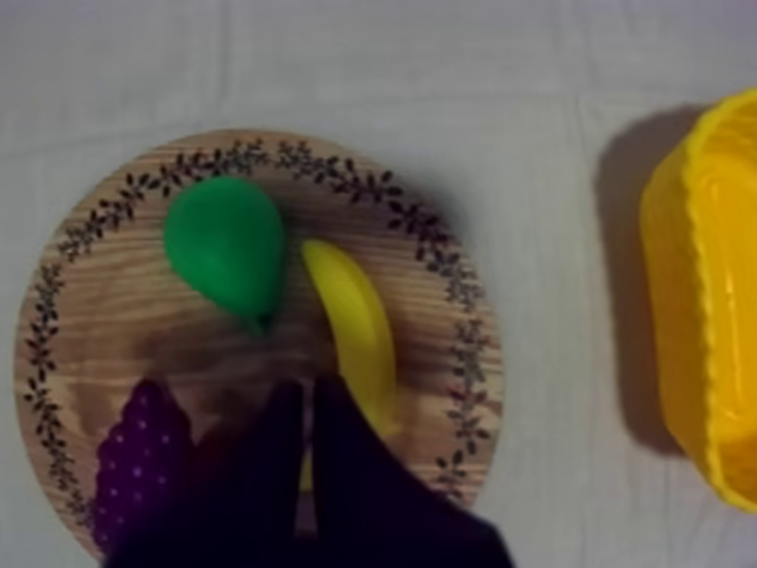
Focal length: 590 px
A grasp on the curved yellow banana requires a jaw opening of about 1.1 in.
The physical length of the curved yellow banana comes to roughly 4.1 in.
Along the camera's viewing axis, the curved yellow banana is 11.8 in out.
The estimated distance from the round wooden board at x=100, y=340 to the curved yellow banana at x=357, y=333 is 6.4 in.
